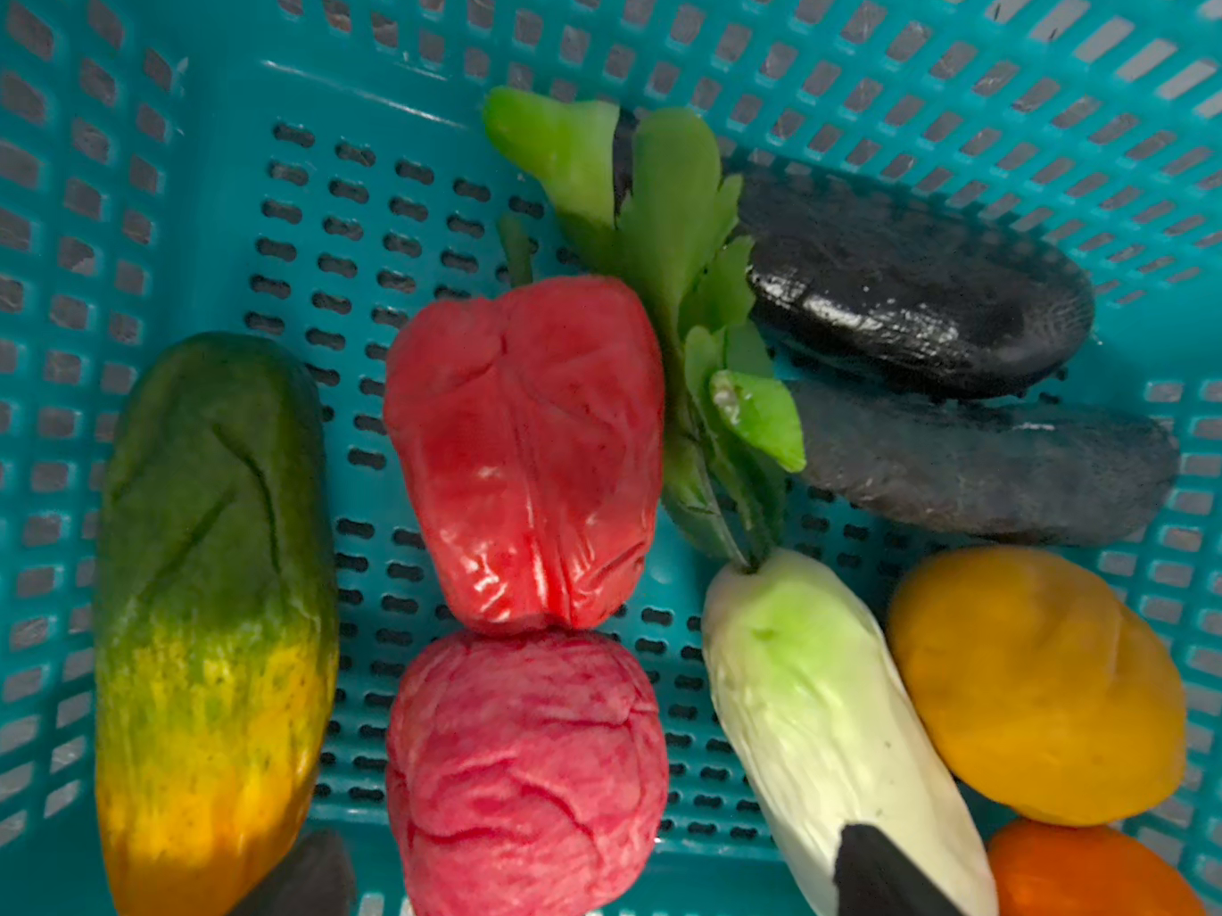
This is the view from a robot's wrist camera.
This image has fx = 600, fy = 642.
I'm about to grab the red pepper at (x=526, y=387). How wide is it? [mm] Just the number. 51
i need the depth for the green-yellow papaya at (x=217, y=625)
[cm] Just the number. 12.0
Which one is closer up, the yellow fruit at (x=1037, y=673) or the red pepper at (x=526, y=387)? red pepper
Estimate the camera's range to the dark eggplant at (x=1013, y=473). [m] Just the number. 0.151
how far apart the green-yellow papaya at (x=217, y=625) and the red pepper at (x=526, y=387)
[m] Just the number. 0.076
